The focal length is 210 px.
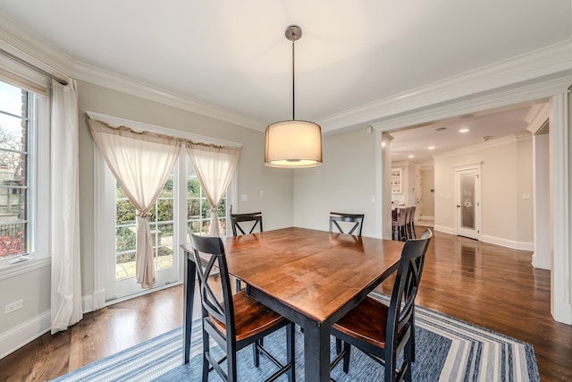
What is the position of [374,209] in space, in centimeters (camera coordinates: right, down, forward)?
(137, 29, 331)

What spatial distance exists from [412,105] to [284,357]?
303 centimetres

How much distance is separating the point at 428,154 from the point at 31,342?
851 centimetres

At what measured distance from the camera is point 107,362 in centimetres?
156

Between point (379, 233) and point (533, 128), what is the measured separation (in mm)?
3154

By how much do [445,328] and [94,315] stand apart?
338 centimetres

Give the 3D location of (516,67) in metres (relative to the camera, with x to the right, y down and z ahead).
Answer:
(2.20, -1.18, 2.05)

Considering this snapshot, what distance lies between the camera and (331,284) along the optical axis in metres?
1.05

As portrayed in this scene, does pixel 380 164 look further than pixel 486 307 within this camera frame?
Yes

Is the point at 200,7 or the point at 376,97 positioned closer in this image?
the point at 200,7

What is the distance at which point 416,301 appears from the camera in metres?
2.43

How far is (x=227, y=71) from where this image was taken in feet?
7.31

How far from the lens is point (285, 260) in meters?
1.42

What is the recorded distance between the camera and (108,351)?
1685 mm

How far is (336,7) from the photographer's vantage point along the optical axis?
1.48m

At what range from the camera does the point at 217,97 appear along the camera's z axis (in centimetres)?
283

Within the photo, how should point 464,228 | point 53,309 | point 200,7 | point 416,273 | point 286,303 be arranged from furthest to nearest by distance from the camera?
point 464,228 > point 53,309 > point 200,7 > point 416,273 > point 286,303

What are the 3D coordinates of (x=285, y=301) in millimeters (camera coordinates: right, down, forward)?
(-2, 461, 891)

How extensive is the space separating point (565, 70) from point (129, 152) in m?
4.28

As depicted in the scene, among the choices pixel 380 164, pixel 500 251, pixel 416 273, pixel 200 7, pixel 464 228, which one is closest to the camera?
pixel 416 273

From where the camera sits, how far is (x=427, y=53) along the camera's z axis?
6.41ft

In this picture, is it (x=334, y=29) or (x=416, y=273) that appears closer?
(x=416, y=273)

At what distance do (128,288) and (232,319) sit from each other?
221cm
